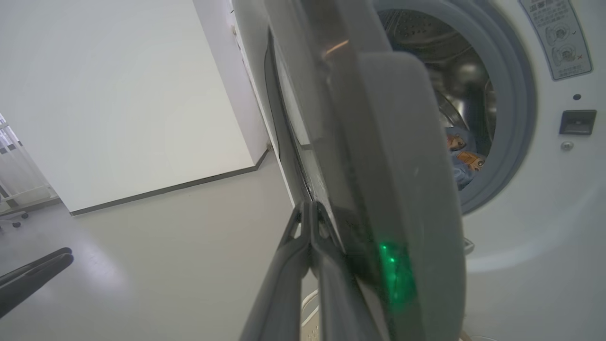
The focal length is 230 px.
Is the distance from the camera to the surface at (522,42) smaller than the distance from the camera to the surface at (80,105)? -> Yes.
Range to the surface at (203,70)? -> Its depth is about 4.7ft.
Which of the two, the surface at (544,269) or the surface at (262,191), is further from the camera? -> Farther: the surface at (262,191)
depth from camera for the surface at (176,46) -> It's about 4.4ft away.
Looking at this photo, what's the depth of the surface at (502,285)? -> 1.0ft.
